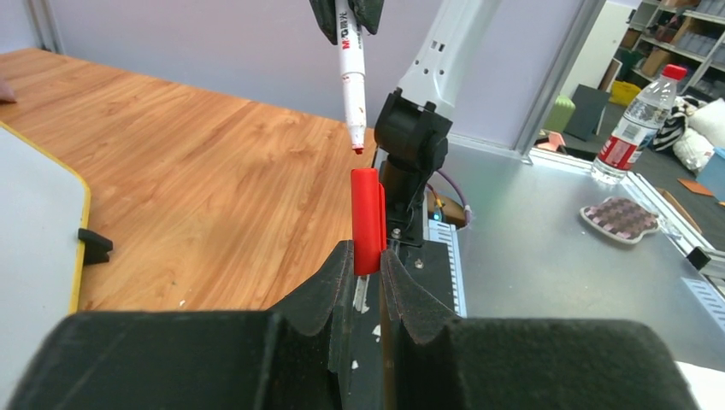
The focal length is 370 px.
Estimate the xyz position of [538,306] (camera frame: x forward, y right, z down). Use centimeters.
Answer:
(42.2, 19.4, 11.2)

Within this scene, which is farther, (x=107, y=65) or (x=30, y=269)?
(x=107, y=65)

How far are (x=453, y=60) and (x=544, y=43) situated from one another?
37.1cm

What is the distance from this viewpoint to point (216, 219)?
43.1cm

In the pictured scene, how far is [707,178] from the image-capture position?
10.595 feet

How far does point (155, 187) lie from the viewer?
45.6 cm

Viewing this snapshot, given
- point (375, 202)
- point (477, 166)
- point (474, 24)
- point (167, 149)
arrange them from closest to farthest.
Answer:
1. point (375, 202)
2. point (474, 24)
3. point (167, 149)
4. point (477, 166)

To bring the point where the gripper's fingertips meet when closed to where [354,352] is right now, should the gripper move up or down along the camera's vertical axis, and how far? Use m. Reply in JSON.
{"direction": "down", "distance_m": 0.110}

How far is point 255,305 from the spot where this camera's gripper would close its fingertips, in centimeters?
23.7

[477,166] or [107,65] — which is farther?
[107,65]

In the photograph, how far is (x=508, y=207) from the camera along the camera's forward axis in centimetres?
58.6

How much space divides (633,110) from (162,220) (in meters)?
0.803

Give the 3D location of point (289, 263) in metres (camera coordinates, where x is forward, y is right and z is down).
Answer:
(0.399, -0.086, 0.059)

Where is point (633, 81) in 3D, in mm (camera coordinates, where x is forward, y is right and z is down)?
(4642, 3373, -1622)

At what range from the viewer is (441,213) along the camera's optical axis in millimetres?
535

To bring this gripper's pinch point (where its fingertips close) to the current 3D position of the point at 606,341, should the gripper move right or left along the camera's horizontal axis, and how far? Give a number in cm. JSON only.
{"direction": "right", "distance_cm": 2.2}

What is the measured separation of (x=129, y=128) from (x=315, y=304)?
599 millimetres

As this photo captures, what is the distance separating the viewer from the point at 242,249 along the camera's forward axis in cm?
40.2

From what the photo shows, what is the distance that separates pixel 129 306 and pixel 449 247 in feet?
1.151

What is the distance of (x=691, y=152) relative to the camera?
3.465m

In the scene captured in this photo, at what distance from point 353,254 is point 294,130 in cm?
56.0

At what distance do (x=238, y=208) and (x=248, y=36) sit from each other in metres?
0.442

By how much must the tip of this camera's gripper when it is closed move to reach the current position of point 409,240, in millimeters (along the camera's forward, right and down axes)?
(313, 52, 21)

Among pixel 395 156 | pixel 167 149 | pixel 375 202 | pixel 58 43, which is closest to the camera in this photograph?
pixel 375 202

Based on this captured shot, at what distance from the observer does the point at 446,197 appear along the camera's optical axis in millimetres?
572

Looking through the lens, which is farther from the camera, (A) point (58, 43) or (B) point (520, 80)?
(A) point (58, 43)

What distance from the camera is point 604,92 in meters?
3.354
